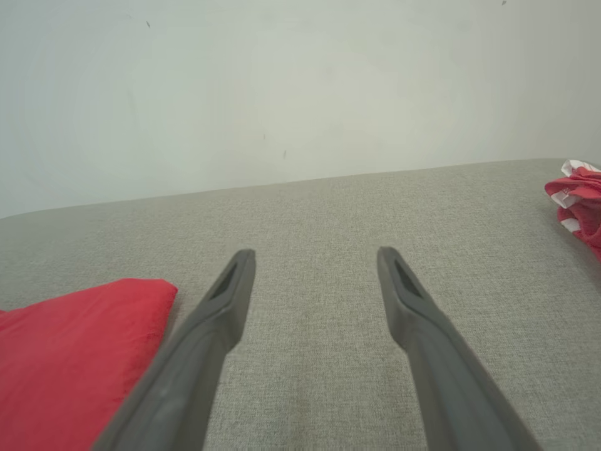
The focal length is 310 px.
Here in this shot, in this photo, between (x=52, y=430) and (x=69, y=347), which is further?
(x=69, y=347)

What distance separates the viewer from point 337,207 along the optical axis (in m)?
0.349

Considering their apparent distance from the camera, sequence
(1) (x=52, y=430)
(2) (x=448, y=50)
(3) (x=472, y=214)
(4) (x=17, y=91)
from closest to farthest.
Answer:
(1) (x=52, y=430), (3) (x=472, y=214), (2) (x=448, y=50), (4) (x=17, y=91)

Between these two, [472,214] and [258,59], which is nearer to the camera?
[472,214]

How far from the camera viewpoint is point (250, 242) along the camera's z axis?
31.2cm

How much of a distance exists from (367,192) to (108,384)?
1.015ft

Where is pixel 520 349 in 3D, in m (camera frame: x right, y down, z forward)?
(0.131, 0.073, 0.165)

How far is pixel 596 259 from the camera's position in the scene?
0.213 metres

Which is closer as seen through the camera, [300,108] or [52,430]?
[52,430]

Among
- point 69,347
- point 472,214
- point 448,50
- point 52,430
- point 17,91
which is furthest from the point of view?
point 17,91

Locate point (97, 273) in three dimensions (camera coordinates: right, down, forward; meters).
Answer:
(-0.193, 0.046, 0.305)

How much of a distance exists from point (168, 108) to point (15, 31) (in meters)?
0.294

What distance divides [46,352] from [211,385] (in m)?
0.191

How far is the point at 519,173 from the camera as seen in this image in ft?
1.211

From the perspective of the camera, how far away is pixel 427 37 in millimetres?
502

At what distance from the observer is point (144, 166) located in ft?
2.215

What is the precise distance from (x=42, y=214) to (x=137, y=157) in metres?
0.217

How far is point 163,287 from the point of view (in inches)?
9.40

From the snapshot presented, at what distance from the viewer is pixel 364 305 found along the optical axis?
0.214 meters

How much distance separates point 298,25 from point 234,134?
21.9cm

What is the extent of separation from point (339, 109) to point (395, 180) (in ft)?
0.766

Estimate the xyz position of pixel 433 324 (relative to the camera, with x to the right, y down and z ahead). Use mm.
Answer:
(34, 25, 73)

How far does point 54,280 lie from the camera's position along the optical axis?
0.308 meters
